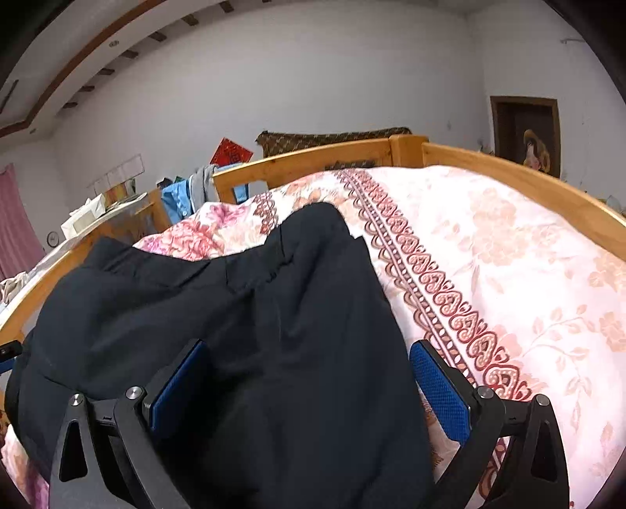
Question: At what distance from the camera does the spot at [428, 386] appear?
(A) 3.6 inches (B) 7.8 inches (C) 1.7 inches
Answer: (A) 3.6 inches

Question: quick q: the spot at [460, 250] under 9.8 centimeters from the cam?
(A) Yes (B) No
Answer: (B) No

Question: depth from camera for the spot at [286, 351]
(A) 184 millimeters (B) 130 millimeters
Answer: (B) 130 millimeters

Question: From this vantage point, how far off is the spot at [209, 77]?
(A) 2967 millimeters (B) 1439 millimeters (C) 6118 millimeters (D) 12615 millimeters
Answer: (B) 1439 millimeters

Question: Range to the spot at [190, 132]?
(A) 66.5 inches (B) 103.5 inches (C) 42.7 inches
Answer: (A) 66.5 inches

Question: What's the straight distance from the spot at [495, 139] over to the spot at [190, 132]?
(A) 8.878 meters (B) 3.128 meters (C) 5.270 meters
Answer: (B) 3.128 meters

